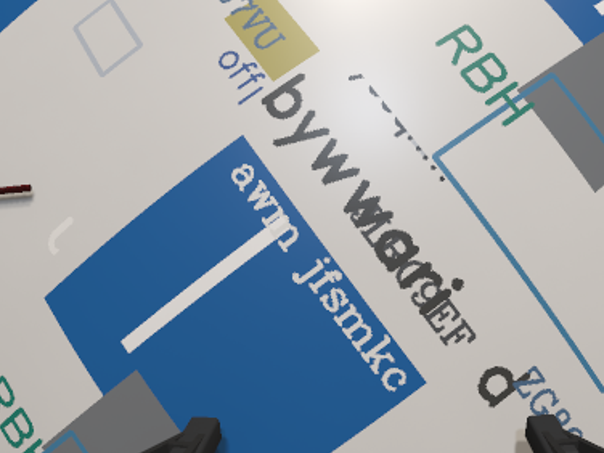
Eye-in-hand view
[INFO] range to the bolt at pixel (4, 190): 18.4 centimetres
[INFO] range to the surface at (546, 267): 16.3 centimetres
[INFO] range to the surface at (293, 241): 17.4 centimetres
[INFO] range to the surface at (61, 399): 17.4 centimetres
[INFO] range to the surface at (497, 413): 15.8 centimetres
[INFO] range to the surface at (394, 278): 16.8 centimetres
